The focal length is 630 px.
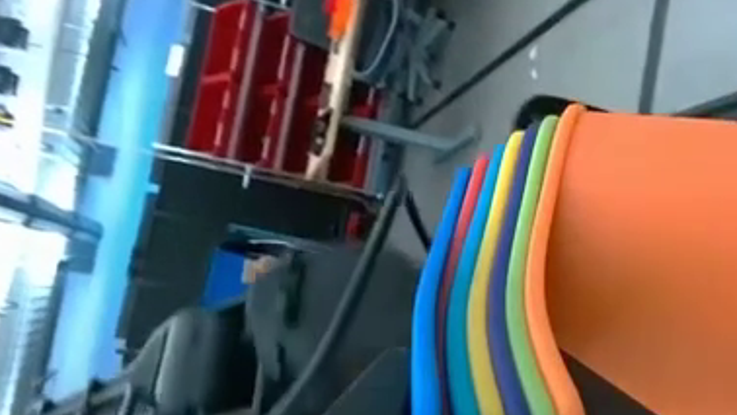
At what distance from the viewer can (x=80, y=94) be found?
4521mm

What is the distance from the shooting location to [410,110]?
462.3cm

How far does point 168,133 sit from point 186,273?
100.3 cm

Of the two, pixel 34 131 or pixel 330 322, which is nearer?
pixel 330 322

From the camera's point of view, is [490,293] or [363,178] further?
[363,178]

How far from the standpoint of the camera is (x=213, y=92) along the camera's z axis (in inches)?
180.13

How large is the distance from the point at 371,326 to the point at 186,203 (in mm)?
4527

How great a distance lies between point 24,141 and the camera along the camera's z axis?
436.0cm

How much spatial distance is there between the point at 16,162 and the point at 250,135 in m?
1.54

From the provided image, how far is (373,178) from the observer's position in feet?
14.86

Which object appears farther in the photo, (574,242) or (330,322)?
(330,322)

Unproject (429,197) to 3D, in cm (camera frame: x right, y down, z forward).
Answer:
(37.6, -5.4, 385.5)

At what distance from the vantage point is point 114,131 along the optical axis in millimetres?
4647

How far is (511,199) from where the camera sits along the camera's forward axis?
0.11 m

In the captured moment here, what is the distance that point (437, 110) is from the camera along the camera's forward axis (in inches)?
161.68

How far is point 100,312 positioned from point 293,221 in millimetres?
1548

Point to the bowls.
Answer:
(669, 262)

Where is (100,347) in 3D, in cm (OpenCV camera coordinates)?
(-194.4, 102.3, 459.0)
